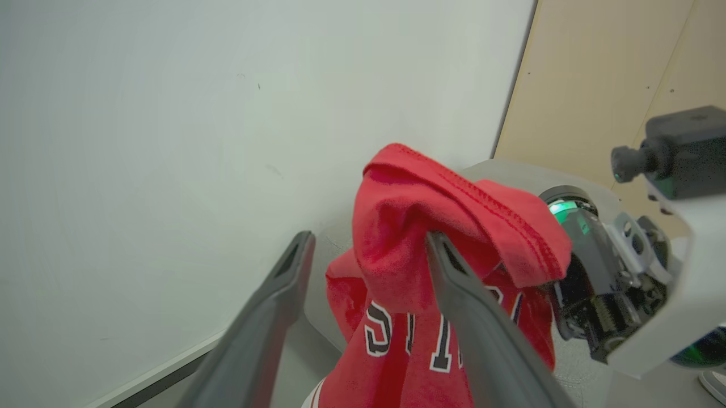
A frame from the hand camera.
**Question:** Let me know the depth of the point at x=76, y=352. Answer in cm.
**Answer:** 43 centimetres

**Question:** please estimate depth for the point at x=243, y=221
Answer in cm.
**Answer:** 59 centimetres

**Question:** I need to know which is nearer the camera, the point at x=442, y=112 or the point at x=71, y=366.
**Answer:** the point at x=71, y=366

**Question:** What depth does the camera see the point at x=512, y=71 at? Answer in cm.
**Answer:** 135 centimetres

**Question:** Depth check: which is nearer the camera, the point at x=163, y=353 or the point at x=358, y=100?
**Answer:** the point at x=163, y=353

**Question:** what's the real distance the point at x=358, y=100 to the point at x=442, y=112
Answer in cm.
**Answer:** 47 centimetres

**Question:** dist the point at x=71, y=366 to the point at x=76, y=352? Answer in cm.
**Answer:** 3 centimetres

